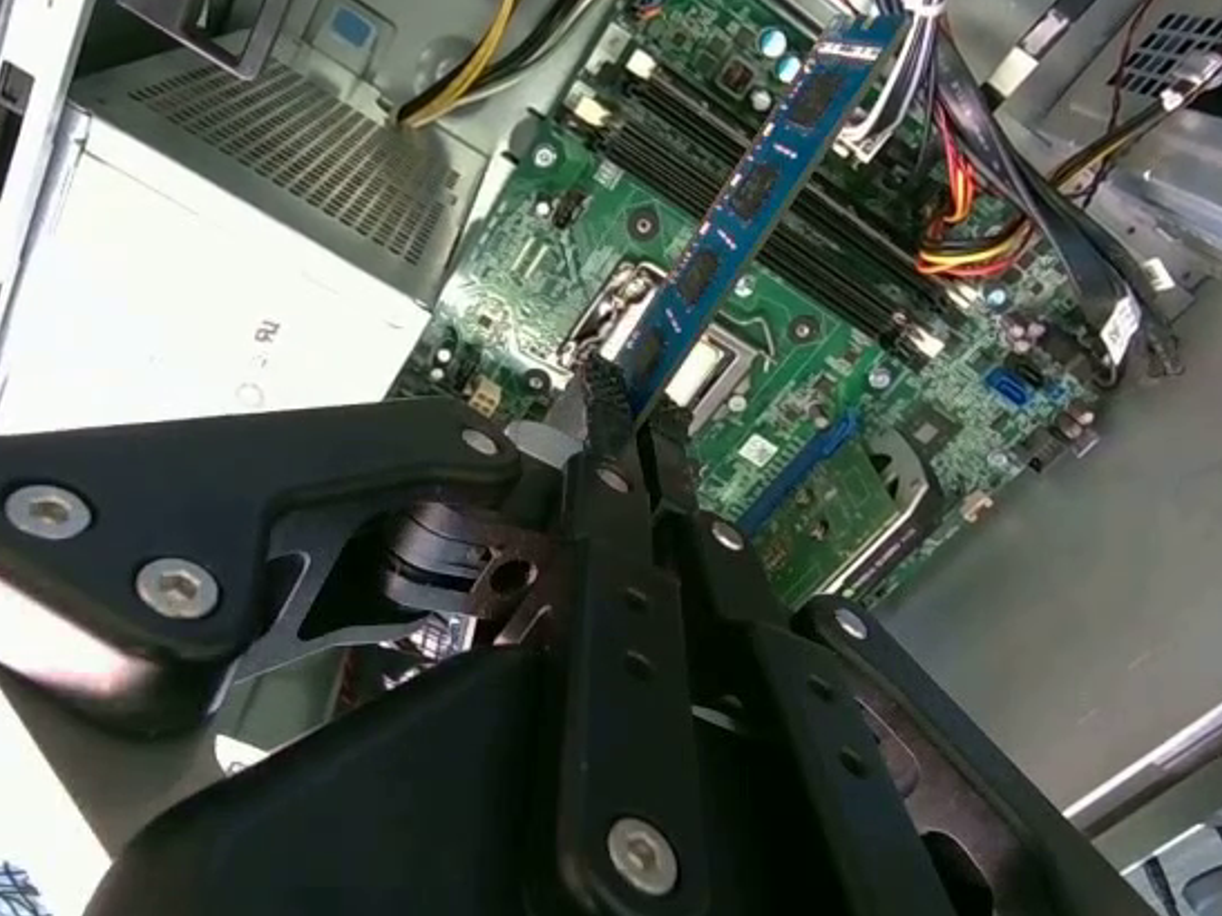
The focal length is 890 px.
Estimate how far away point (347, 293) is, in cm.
19.1
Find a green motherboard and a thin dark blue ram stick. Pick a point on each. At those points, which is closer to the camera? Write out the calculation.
Green motherboard: at (950, 392), depth: about 35.2 cm
Thin dark blue ram stick: at (841, 63), depth: about 14.9 cm
Compare the depths: 14.9 < 35.2
Answer: thin dark blue ram stick
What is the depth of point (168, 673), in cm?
6.7
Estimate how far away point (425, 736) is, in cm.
7.3
